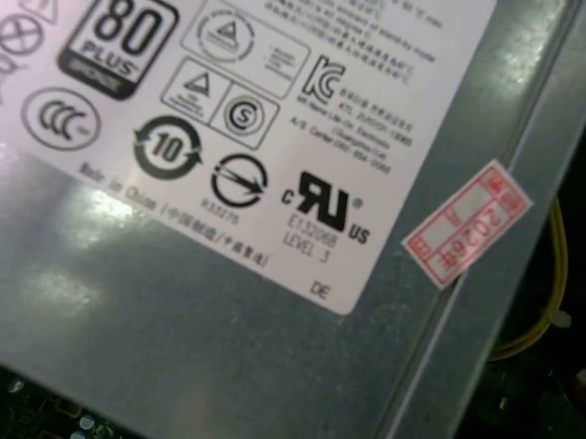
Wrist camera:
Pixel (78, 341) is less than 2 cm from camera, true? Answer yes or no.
No
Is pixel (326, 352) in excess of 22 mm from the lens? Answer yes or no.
Yes
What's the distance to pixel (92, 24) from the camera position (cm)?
3.9 cm
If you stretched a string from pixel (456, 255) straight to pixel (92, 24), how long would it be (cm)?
4.7 cm
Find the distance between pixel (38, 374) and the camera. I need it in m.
0.035 m
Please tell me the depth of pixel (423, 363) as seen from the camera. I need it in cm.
3.9 cm
